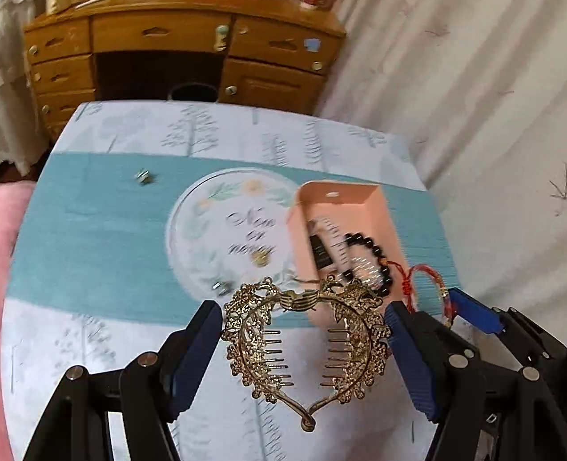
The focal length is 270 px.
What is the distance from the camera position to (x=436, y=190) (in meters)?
0.468

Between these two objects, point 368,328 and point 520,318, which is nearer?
point 368,328

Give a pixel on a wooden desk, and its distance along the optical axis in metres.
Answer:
(186,45), 0.687 metres

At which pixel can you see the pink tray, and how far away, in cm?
(341,196), 37.4 cm

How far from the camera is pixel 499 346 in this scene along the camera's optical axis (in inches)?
11.40

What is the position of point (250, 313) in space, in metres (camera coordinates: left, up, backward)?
(0.014, -0.035, -0.114)

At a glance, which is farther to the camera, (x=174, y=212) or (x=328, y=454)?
(x=174, y=212)

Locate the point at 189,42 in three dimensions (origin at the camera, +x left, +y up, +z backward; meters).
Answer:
(0.305, 0.590, -0.681)

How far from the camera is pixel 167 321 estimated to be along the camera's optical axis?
25.7 cm

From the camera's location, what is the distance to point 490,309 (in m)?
0.163

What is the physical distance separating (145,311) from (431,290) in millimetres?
382

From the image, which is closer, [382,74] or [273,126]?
[273,126]

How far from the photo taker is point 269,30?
67.2cm

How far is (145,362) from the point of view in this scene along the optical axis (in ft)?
0.246

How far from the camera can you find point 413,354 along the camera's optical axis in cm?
8.2

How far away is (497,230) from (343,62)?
2.237ft

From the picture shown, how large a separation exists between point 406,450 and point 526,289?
0.885 ft

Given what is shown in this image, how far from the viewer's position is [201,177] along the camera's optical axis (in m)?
0.354

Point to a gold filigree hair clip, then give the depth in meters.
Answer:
(257, 334), 0.112 meters

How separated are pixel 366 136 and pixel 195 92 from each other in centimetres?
95.9
